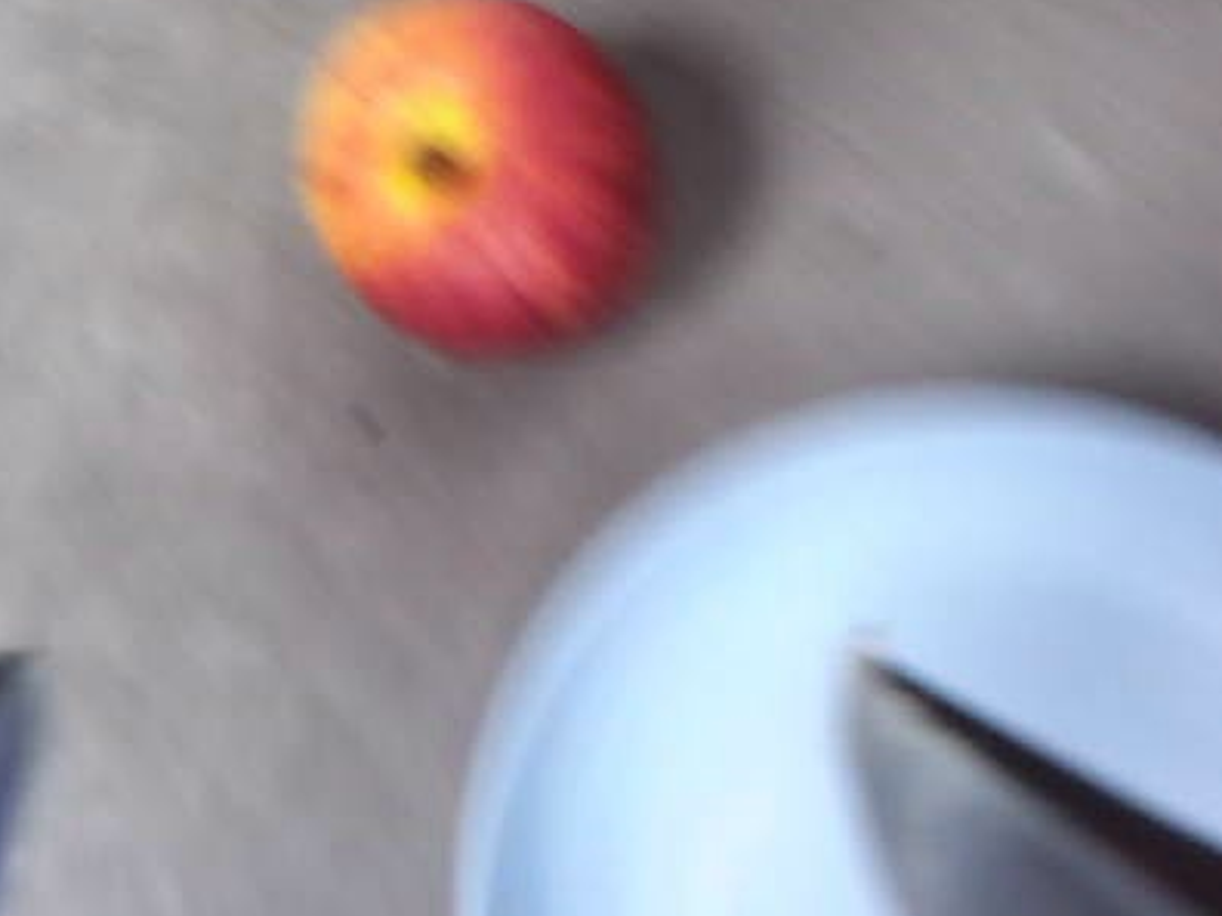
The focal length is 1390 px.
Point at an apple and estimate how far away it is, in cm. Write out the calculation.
Location: (479, 165)
Edges: (297, 171), (652, 171)
Size in pixels = 652 - 297 = 355 px
Actual size ~ 7.7 cm
Depth = focal length * actual size / size in pixels = 1390 * 7.7 / 355 = 30.1 cm
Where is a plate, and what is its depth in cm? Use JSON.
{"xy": [1078, 593], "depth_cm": 27.1}
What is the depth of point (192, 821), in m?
0.334
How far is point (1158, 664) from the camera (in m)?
0.267
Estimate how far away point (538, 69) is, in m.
0.281
